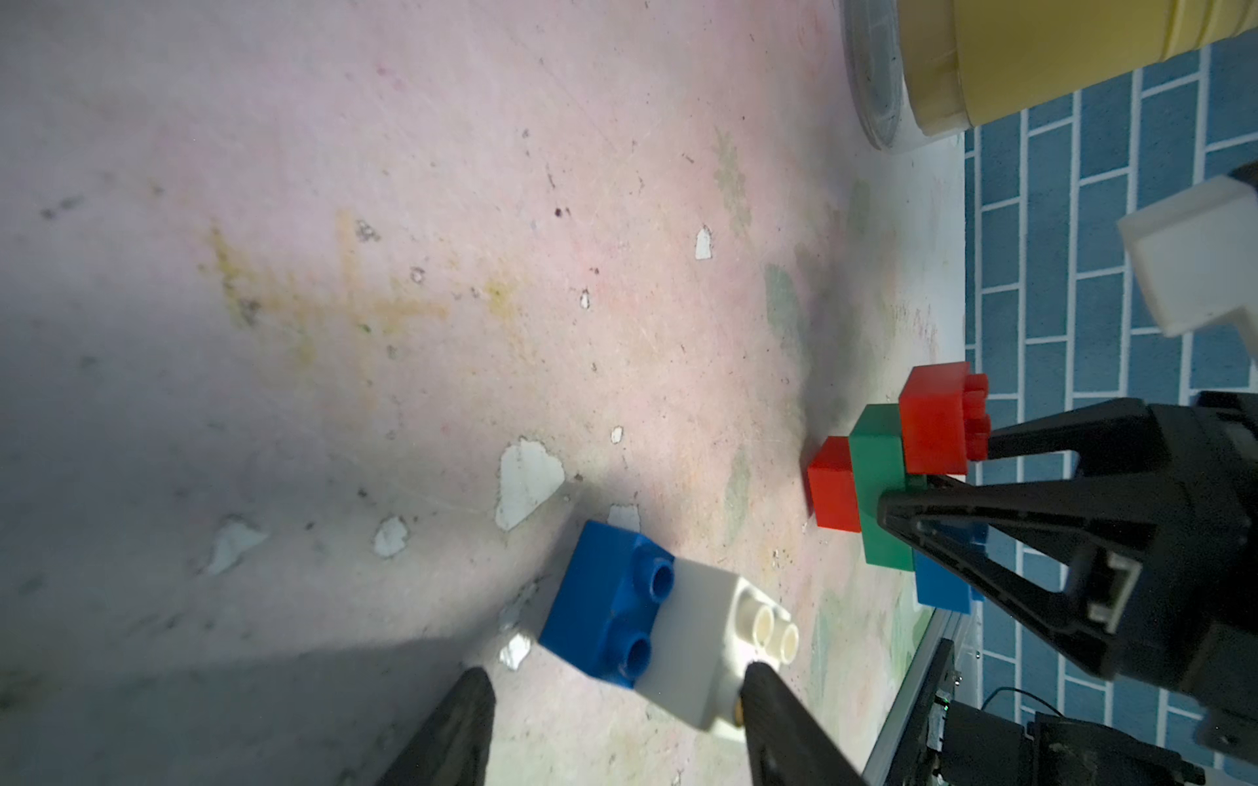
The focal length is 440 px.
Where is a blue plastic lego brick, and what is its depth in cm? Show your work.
Position in the image: (618, 580)
Edges: (561, 583), (654, 621)
Span in pixels = sqrt((654 - 561)**2 + (621 - 583)**2) = 100 px
Actual span ~ 2.3 cm
Distance from the camera = focal length * actual span / span in pixels = 440 * 2.3 / 100 = 10.1 cm
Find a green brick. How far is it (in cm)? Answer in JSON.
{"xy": [875, 443], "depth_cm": 17.8}
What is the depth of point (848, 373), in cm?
23.7
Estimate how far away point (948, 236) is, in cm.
40.7
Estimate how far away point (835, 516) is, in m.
0.204
